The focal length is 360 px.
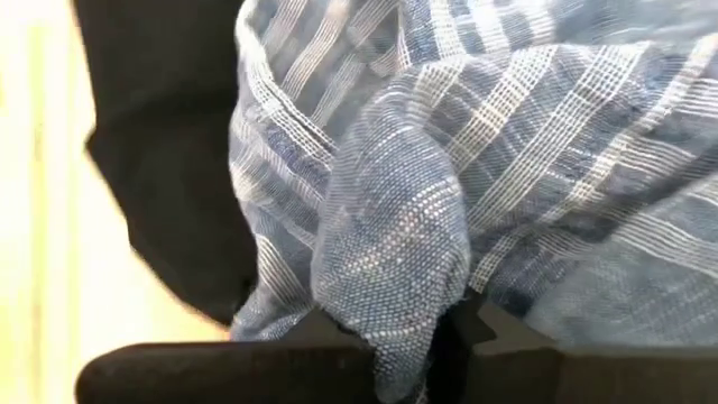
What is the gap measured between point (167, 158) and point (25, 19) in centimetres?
8.3

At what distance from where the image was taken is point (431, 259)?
0.227 ft

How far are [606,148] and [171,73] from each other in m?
0.18

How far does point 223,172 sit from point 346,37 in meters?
0.09

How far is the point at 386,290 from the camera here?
0.07 m

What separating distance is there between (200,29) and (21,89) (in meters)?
0.08

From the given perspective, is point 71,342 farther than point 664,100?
Yes

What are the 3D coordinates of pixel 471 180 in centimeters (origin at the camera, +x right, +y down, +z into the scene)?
(3.6, -0.8, 11.8)

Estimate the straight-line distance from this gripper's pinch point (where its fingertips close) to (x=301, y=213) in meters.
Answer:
0.04

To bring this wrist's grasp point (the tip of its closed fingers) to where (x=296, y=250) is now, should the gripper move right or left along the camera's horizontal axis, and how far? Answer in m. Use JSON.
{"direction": "left", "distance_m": 0.031}

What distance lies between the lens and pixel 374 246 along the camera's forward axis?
7.3 cm

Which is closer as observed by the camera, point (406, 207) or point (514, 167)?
point (406, 207)

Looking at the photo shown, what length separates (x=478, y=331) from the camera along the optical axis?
6.2 cm

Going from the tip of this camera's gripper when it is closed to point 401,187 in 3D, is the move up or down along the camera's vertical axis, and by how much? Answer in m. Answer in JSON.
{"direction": "up", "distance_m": 0.022}

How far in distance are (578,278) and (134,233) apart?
0.607ft

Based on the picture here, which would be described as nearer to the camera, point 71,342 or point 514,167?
point 514,167

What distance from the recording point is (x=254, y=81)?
0.419 ft

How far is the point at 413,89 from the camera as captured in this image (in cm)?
10.4

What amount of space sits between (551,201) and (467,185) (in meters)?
0.03

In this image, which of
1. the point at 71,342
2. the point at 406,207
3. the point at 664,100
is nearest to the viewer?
the point at 406,207

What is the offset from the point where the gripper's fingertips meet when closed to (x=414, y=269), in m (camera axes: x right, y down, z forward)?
(0.000, -0.006, -0.040)

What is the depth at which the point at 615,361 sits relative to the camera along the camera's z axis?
3.5 cm

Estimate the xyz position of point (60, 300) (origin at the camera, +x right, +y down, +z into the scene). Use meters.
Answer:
(-0.135, 0.043, 0.161)

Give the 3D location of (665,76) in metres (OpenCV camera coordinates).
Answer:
(0.099, -0.041, 0.116)

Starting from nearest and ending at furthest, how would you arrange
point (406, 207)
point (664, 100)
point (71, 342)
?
point (406, 207)
point (664, 100)
point (71, 342)

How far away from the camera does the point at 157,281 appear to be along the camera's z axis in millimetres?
166

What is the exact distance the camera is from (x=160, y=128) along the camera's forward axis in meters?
0.17
